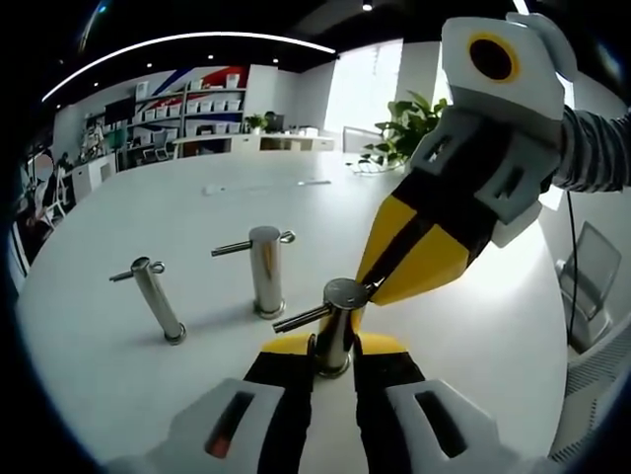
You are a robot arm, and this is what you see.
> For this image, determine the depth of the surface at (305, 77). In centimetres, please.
It's roughly 421.9 cm from the lens.
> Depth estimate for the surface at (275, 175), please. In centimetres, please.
Somewhere near 50.5 cm.
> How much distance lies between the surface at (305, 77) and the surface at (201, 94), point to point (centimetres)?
~266.2 cm
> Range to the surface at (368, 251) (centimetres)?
The depth is 10.2 cm.
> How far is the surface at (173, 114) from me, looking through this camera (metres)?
That's 2.987 m.
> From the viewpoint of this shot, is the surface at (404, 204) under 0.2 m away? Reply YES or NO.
YES
